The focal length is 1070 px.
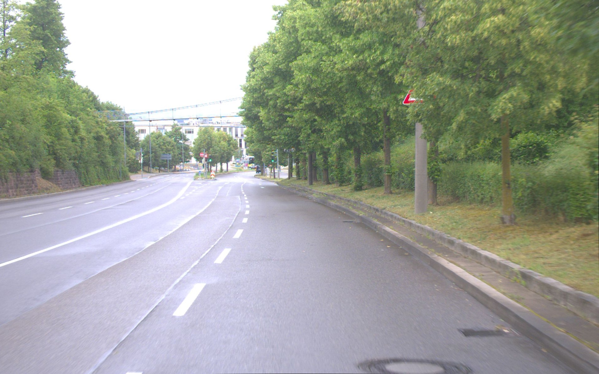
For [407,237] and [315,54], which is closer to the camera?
[407,237]

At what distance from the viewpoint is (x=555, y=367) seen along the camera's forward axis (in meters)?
8.42

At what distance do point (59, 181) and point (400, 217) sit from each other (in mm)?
38554

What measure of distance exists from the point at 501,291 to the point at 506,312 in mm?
1179

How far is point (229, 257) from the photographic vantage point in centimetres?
1764

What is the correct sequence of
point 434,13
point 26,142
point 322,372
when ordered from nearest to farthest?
point 322,372 → point 434,13 → point 26,142

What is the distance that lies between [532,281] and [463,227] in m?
8.01

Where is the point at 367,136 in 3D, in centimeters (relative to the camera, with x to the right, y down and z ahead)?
(293, -192, 4453)

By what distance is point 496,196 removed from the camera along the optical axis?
23.6 m

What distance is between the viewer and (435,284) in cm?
1418

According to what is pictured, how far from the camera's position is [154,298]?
1222 centimetres

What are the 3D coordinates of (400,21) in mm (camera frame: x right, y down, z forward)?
(1774, -2761, 18395)

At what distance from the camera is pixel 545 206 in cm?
1930

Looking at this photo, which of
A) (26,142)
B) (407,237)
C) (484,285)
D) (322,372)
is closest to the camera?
(322,372)

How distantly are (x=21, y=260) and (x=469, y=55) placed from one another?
7.74 meters

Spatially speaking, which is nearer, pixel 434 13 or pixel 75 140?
pixel 434 13

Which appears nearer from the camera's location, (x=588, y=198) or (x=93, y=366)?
(x=93, y=366)

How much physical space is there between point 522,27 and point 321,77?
2032 cm

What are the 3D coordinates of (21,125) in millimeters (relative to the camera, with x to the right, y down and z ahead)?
(-12400, -2582, 47929)

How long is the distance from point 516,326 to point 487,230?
7.94 metres

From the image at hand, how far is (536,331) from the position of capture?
31.1ft

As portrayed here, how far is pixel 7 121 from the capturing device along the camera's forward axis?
49.0 metres

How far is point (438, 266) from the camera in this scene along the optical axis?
641 inches
